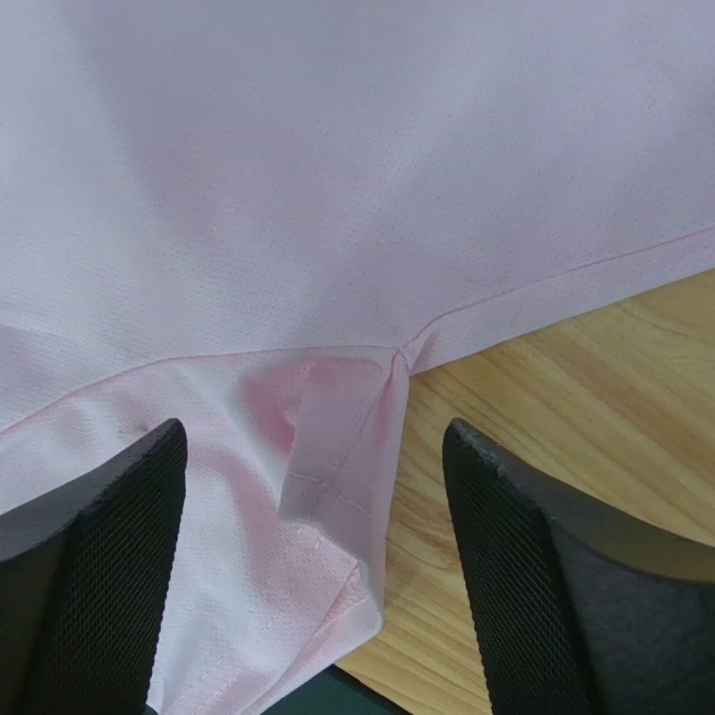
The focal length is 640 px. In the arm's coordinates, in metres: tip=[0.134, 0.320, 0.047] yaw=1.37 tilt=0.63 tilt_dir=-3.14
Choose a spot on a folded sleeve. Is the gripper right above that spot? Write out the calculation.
Folded sleeve: pixel (335, 447)
Going straight down, the gripper lands at: (336, 385)
Offset right in the picture ≈ 0.000 m
Offset up in the picture ≈ -0.016 m
Picture right, in the arm's axes = (cos(yaw), sin(yaw)) = (cos(1.37), sin(1.37)) = (0.199, 0.980)
Picture up, in the arm's axes = (-sin(yaw), cos(yaw)) = (-0.980, 0.199)
Move = offset right · picture right + offset up · picture up = 0.000 · (0.199, 0.980) + (-0.016) · (-0.980, 0.199) = (0.016, -0.003) m
New position = tip + move = (0.134, 0.320) + (0.016, -0.003) = (0.150, 0.317) m
Distance to move = √(0.016² + (-0.003)²) = 0.016 m
Lined up (within 0.02 m)? 0.016 < 0.02, so yes
